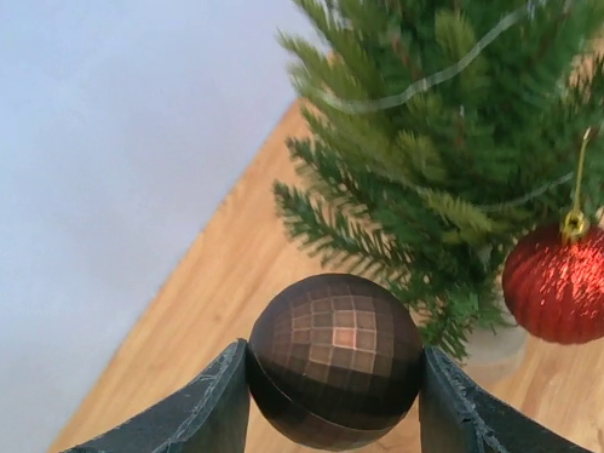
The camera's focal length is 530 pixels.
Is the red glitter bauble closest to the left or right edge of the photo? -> right
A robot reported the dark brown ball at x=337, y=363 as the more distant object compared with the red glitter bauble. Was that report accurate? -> no
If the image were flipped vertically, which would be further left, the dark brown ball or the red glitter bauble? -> the dark brown ball
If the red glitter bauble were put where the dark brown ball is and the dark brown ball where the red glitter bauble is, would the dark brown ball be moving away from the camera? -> yes
